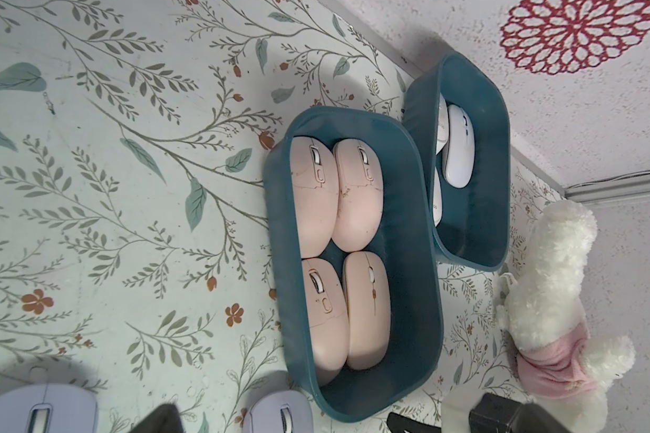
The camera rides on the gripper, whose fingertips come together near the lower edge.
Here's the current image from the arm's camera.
how far till the fingertips are even with the teal storage box seen at (359, 394)
A. 8.1 centimetres
B. 15.8 centimetres
B. 15.8 centimetres
How far left or right of the fingertips is the teal storage box seen at (359, 394) (cm)?
right 0.5 centimetres
